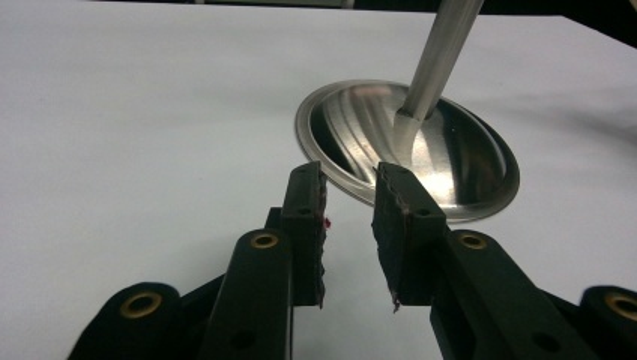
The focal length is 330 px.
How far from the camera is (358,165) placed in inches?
7.23

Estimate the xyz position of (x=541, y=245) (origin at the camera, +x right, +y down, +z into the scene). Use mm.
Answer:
(115, 34, 168)

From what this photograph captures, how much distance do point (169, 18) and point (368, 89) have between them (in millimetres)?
205

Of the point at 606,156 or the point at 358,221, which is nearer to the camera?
the point at 358,221

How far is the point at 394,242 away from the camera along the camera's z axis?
8.3cm

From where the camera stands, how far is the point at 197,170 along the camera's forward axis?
0.554ft

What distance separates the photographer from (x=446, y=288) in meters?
0.069

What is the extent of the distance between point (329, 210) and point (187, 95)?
0.425 feet

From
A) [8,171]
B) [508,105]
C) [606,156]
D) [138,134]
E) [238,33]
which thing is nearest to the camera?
[8,171]

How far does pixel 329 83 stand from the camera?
0.260 m

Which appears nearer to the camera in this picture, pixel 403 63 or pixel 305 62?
pixel 305 62

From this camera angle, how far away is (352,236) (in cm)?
15.4

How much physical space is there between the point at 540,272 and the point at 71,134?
24.9 cm

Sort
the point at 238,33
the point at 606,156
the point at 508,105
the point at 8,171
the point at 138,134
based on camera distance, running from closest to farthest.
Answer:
1. the point at 8,171
2. the point at 138,134
3. the point at 606,156
4. the point at 508,105
5. the point at 238,33

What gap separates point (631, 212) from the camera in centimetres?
19.8

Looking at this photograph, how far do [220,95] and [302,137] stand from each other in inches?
2.81

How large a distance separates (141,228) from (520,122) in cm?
27.6

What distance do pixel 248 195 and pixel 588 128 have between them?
0.945 ft

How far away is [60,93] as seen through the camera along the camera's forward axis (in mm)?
198

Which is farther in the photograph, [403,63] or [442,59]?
[403,63]

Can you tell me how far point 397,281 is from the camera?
81mm

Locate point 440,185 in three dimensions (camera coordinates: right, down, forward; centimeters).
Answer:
(6.9, 0.3, 18.3)

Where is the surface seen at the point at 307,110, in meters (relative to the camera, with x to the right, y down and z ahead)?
(-0.008, -0.047, 0.216)
